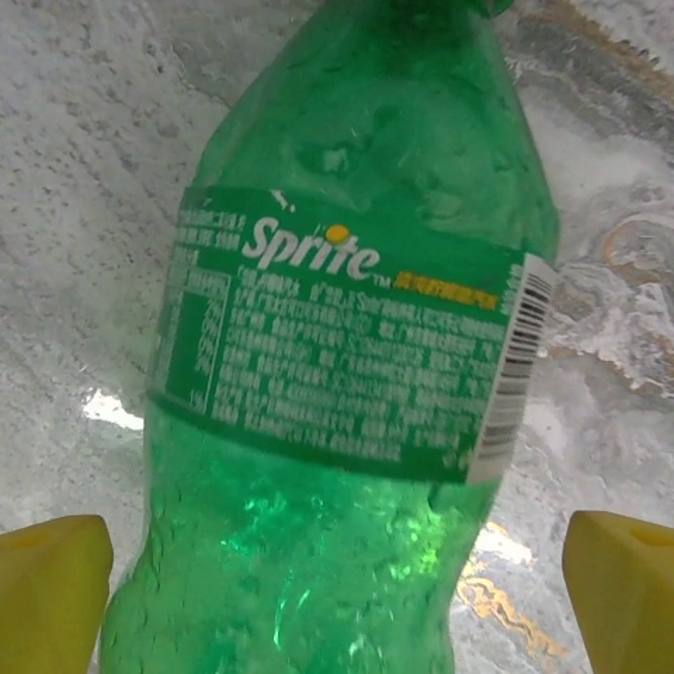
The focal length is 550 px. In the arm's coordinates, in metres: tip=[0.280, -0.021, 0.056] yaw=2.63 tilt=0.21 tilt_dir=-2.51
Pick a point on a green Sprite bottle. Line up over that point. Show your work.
Green Sprite bottle: pixel (348, 353)
Spot straight below the gripper: (334, 545)
Error right in the picture ≈ 0.000 m
Error up in the picture ≈ 0.039 m
Picture right, in the arm's axes = (cos(yaw), sin(yaw)) = (cos(2.63), sin(2.63)) = (-0.872, 0.490)
Picture up, in the arm's axes = (-sin(yaw), cos(yaw)) = (-0.490, -0.872)
Move = error right * picture right + error up * picture up = 0.000 * (-0.872, 0.490) + 0.039 * (-0.490, -0.872) = (-0.019, -0.034) m
Goal = tip + move = (0.280, -0.021) + (-0.019, -0.034) = (0.261, -0.055) m
Length of the move = sqrt((-0.019)^2 + (-0.034)^2) = 0.039 m
Lined up already (within 0.02 m)? 0.039 >= 0.02, so no
